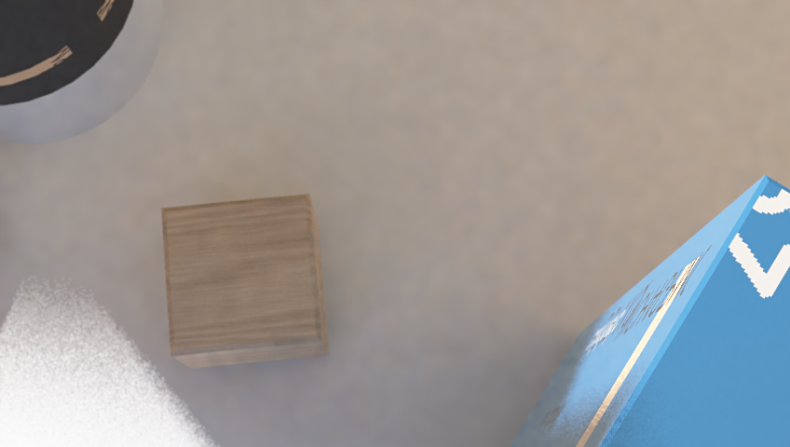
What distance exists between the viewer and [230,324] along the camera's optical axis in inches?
13.58

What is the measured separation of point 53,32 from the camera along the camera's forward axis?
0.33m

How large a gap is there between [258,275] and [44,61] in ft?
0.25

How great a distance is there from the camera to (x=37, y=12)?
31.2cm

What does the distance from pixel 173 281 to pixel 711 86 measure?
0.17 m

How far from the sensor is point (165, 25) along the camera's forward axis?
1.321ft

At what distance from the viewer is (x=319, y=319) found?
346 millimetres

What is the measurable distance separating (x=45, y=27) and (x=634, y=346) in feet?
0.57

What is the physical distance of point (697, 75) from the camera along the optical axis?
399 mm

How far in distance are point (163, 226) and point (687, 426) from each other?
0.20m

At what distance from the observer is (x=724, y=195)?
0.39 m

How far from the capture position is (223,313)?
34.6 cm

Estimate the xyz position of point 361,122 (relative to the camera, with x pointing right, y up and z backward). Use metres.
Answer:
(-0.010, 0.030, -0.396)

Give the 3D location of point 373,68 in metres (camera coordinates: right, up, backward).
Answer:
(-0.007, 0.047, -0.400)

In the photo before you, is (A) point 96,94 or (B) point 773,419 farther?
(A) point 96,94

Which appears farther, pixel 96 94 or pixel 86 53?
pixel 96 94

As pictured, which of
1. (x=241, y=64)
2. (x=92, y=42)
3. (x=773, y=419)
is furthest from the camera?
(x=241, y=64)
